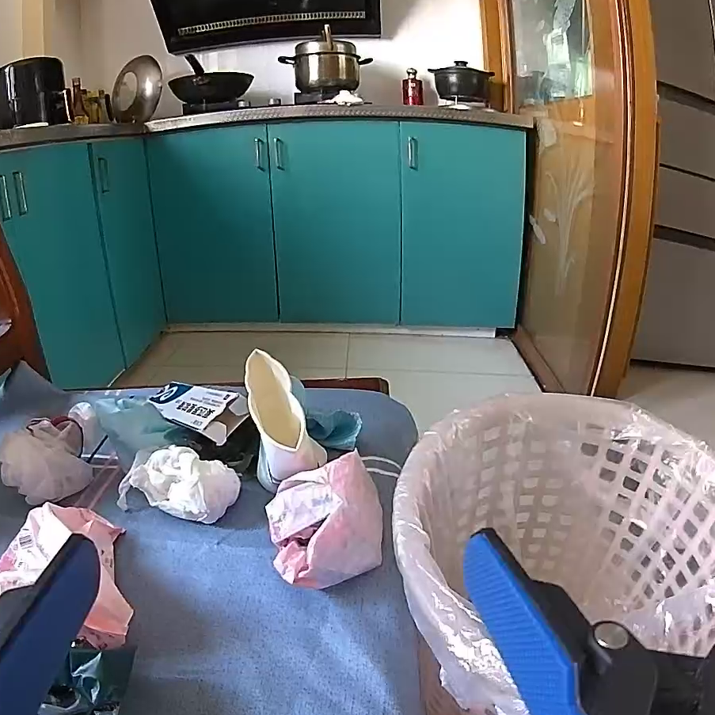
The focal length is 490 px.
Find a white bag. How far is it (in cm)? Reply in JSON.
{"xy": [193, 488], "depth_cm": 31.2}
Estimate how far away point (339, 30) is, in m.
1.504
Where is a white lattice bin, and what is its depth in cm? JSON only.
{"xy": [610, 506], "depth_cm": 35.4}
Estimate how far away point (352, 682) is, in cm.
21.6
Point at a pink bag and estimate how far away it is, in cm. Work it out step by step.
Location: (325, 513)
Edge pixels: (302, 472), (346, 578)
Apparent size = sqrt((346 - 302)^2 + (578 - 472)^2) = 115 px
Real size ≈ 6.6 cm
Depth = focal length * real size / apparent size = 490 * 6.6 / 115 = 28.1 cm
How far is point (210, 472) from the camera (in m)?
0.323
